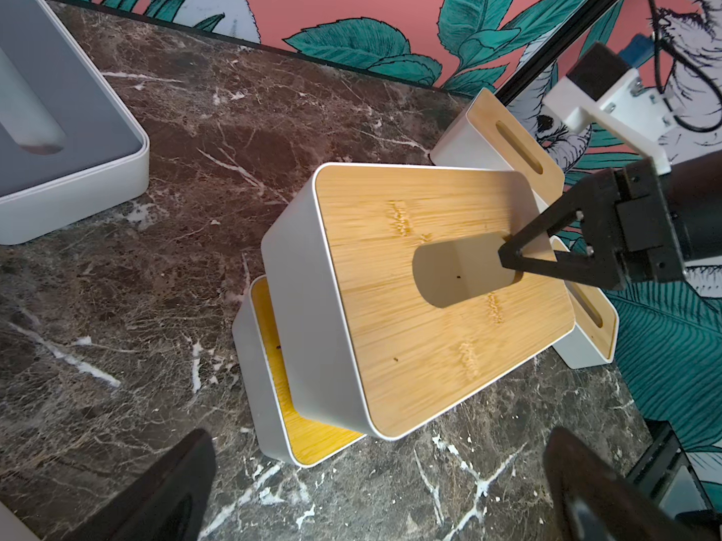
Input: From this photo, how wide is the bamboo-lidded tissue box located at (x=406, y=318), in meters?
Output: 0.162
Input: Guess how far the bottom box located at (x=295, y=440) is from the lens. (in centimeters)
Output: 22.0
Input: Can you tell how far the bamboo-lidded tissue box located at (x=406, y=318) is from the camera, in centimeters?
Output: 17.6
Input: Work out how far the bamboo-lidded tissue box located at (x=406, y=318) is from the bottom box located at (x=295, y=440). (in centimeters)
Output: 11.5
